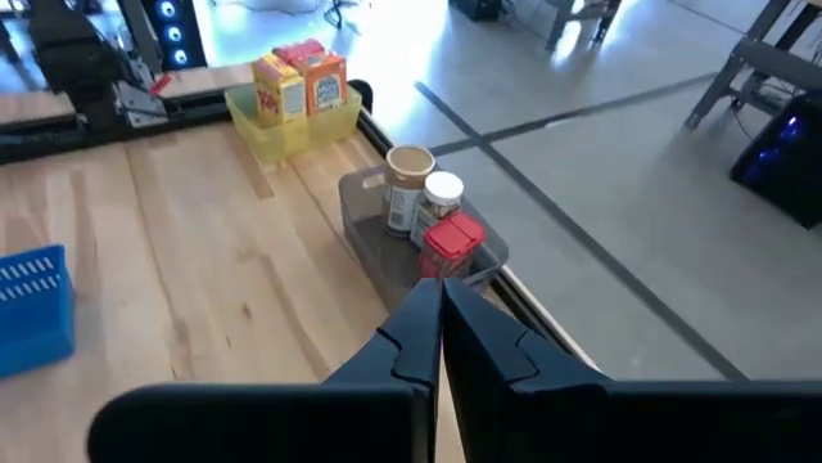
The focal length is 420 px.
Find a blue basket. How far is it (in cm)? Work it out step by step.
Pixel: (35, 282)
Edges: (37, 250), (37, 365)
Size in the image = 365 - 250 = 115 px
True size ~ 11.5 cm
Depth = focal length * true size / size in the image = 420 * 11.5 / 115 = 42.0 cm
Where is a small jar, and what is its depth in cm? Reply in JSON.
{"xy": [441, 203], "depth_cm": 47.7}
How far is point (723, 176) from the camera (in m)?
2.338
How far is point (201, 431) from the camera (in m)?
0.035
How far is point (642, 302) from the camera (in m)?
1.661
